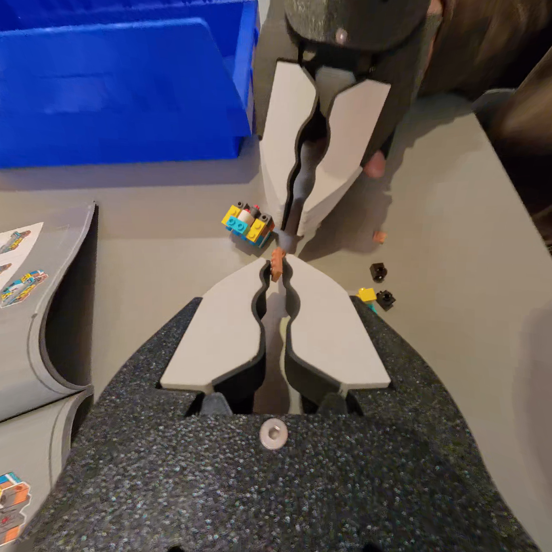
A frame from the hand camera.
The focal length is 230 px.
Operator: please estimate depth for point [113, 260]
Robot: 193 millimetres
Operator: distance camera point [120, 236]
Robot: 203 millimetres
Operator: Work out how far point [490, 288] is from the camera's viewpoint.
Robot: 166 millimetres
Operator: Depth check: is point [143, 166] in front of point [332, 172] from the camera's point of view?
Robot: No
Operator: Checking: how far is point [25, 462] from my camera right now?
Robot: 119 millimetres
